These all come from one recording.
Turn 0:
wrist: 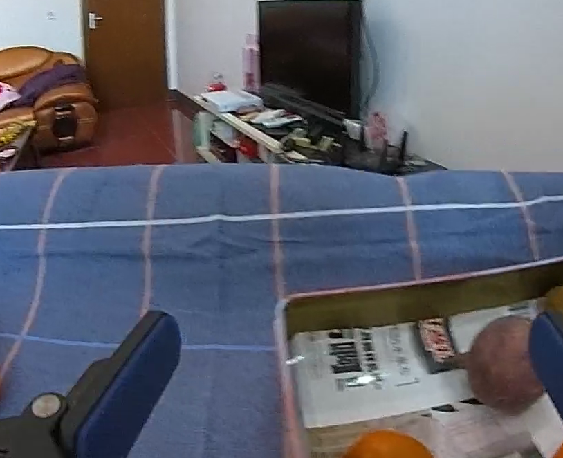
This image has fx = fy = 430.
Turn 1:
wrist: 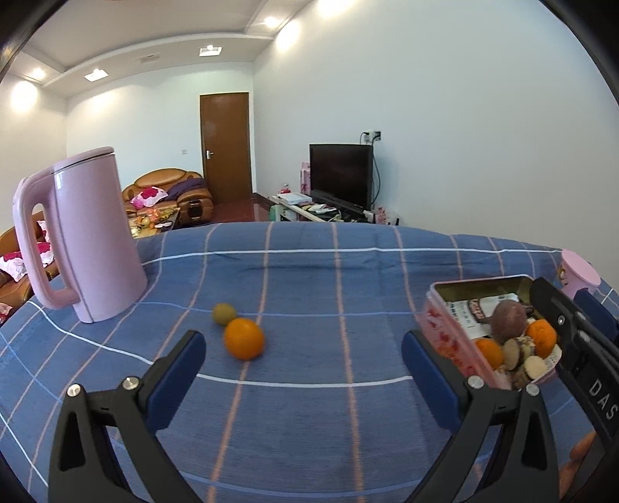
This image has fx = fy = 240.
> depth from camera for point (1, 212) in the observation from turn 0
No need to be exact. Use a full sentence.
The z-distance from the camera to point (1, 212) in the observation from turn 0 is 0.30 m.
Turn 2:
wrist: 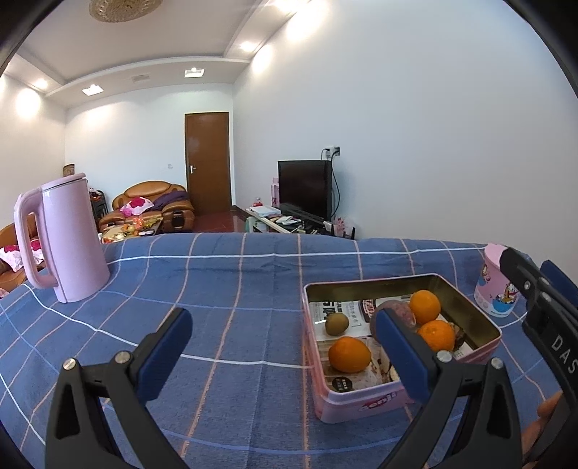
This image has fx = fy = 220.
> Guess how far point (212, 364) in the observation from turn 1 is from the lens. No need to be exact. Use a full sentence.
Point (212, 364) in the observation from turn 1 has a depth from the camera of 0.19 m.
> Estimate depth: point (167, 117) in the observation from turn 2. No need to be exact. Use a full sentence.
The distance between the camera and point (167, 117) in the observation from turn 2 comes out to 3.22 m.
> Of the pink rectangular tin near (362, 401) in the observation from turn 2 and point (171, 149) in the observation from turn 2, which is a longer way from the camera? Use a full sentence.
Of the pink rectangular tin near (362, 401) in the observation from turn 2 and point (171, 149) in the observation from turn 2, the more remote from the camera is point (171, 149) in the observation from turn 2.
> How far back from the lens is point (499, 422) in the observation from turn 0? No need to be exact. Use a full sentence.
From where the picture was taken, point (499, 422) in the observation from turn 0 is about 0.18 m away.
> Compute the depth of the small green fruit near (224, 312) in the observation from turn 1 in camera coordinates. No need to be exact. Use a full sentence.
The range from the camera to the small green fruit near (224, 312) in the observation from turn 1 is 0.23 m.
